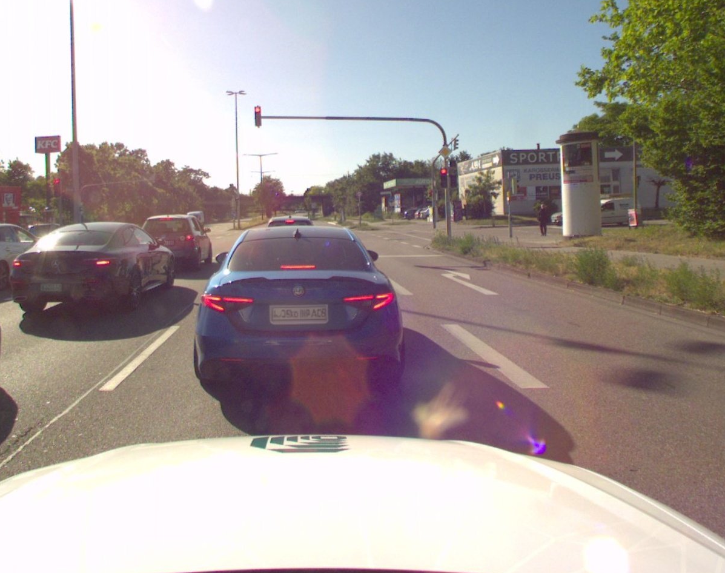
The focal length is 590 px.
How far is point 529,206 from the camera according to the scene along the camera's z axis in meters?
56.8

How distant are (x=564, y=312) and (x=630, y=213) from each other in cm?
2691

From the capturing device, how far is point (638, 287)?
421 inches

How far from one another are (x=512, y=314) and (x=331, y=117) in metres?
17.0

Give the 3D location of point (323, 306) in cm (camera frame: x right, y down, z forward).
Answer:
(-34, 14, 475)

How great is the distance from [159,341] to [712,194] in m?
14.3

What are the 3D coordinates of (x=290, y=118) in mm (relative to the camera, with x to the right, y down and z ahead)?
(-3117, -6998, 23879)

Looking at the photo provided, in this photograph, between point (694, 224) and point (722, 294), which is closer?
point (722, 294)

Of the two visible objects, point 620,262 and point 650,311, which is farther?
point 620,262

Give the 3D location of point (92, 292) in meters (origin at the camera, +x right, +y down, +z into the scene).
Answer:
(-4.02, 0.08, 8.33)

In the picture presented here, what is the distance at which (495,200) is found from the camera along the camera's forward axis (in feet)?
194

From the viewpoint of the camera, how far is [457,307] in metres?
9.81

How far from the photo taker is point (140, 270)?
9729 millimetres

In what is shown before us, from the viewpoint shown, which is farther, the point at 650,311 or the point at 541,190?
the point at 541,190

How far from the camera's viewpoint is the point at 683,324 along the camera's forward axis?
28.4ft

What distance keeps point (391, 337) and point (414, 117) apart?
69.1 feet

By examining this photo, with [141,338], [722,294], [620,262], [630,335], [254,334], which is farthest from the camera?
[620,262]

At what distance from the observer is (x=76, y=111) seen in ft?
78.2

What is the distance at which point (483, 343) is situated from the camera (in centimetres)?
718

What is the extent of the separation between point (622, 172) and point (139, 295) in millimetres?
56402

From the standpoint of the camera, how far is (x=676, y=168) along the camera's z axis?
16745 millimetres

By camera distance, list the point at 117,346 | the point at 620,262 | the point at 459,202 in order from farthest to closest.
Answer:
the point at 459,202 > the point at 620,262 > the point at 117,346

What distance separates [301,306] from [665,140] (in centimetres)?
1523
